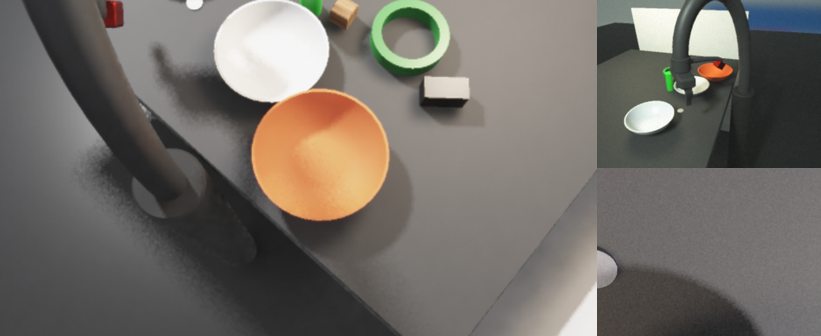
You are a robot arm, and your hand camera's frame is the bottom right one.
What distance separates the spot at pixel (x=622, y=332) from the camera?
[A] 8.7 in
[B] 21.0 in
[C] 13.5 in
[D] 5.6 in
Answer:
[A]
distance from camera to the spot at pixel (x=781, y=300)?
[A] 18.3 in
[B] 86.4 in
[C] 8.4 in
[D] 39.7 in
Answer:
[C]
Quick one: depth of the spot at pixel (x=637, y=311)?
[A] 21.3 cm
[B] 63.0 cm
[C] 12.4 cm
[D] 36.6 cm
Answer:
[A]
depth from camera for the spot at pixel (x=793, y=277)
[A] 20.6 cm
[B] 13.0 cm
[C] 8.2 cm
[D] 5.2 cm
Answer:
[A]
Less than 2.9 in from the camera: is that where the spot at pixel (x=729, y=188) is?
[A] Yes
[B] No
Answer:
[B]
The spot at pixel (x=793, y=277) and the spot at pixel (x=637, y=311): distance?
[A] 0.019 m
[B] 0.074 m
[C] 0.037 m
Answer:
[B]
